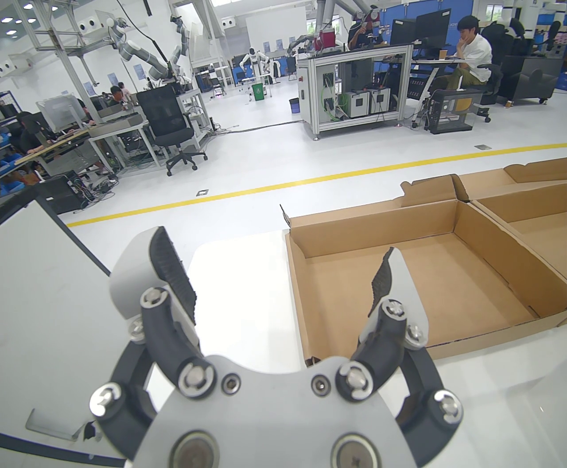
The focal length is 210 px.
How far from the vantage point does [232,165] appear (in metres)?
2.734

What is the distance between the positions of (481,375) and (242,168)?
2705mm

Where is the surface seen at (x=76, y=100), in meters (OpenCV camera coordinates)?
(-3.210, -2.182, 3.117)

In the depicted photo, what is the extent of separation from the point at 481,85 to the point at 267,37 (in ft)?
15.231

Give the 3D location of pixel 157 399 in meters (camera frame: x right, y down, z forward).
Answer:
(-0.155, 0.212, 0.263)

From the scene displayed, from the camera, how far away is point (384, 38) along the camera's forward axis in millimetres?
2693

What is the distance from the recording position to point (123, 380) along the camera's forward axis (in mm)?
68

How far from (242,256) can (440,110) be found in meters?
3.198

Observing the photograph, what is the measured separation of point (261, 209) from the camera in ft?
6.290

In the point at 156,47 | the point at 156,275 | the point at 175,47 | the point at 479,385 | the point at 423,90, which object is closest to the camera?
the point at 156,275

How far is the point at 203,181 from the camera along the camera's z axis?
8.462 feet

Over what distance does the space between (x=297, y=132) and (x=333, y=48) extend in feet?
3.601

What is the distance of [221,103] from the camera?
5360 mm

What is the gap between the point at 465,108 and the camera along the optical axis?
2.405 m

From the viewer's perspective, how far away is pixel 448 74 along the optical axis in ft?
7.804

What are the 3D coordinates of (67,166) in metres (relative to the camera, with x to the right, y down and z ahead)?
(-3.047, -1.025, 2.895)

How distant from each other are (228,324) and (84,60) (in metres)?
5.229

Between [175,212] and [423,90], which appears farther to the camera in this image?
[423,90]

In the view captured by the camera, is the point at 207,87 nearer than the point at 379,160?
No

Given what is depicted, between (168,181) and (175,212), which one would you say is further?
(168,181)

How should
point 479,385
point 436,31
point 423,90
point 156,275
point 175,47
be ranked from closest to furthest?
1. point 156,275
2. point 479,385
3. point 436,31
4. point 423,90
5. point 175,47

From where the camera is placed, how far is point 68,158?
9.658ft

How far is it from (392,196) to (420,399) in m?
1.942
